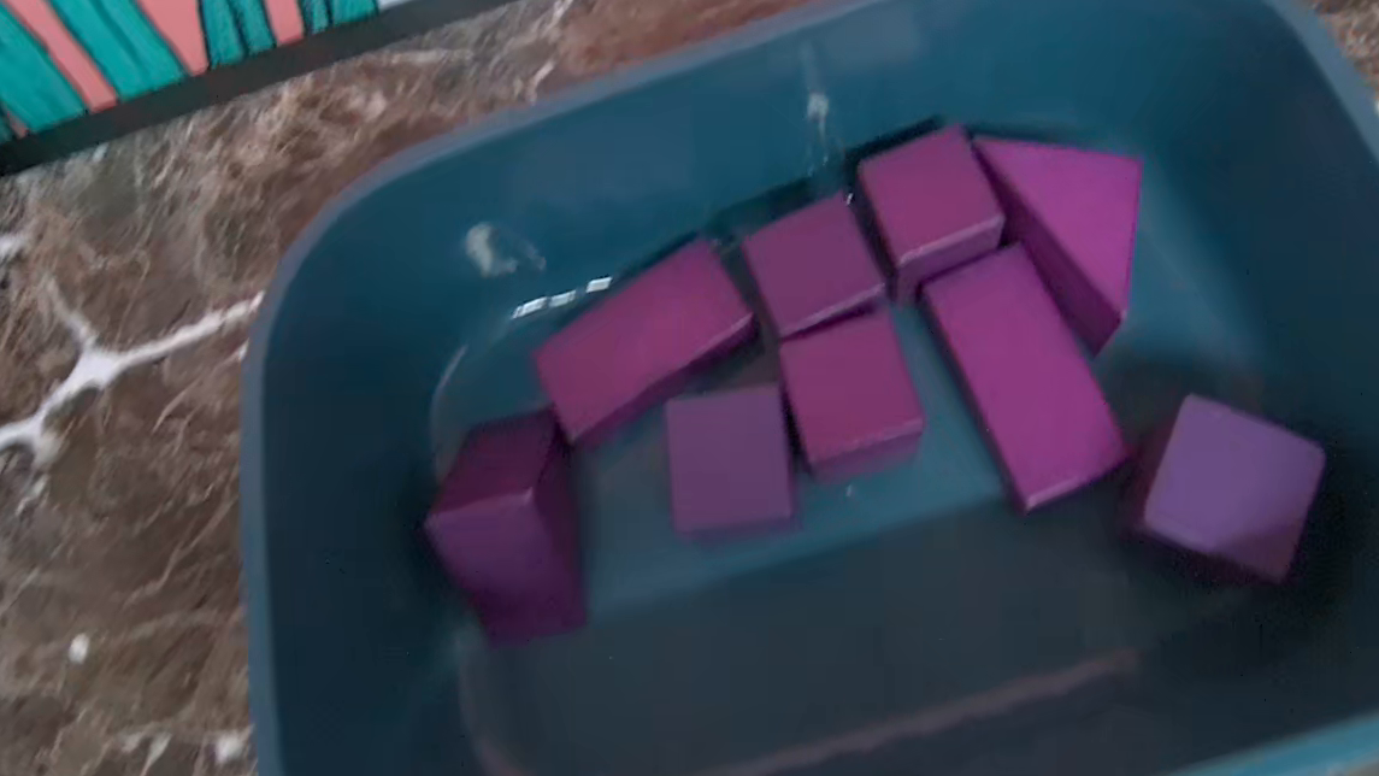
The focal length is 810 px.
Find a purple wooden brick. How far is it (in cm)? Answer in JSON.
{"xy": [1029, 382], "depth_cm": 20.2}
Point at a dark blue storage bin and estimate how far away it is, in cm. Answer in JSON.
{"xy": [965, 644], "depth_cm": 19.9}
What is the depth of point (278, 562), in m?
0.172
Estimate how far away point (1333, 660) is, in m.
0.154
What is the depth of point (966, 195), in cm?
20.3
